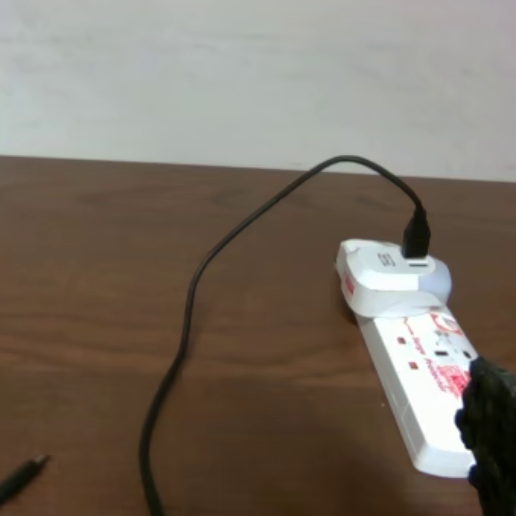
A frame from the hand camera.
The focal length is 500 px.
Pushing the white adapter at pixel (394,286) from its right side in the image, would it travel toward the middle or the edge of the photo?
A. the middle
B. the edge
=> A
Suppose the white adapter at pixel (394,286) gets flicked horizontally so it leaves the picture as soon as possible. Does it go left or right?
A. right
B. left
=> A
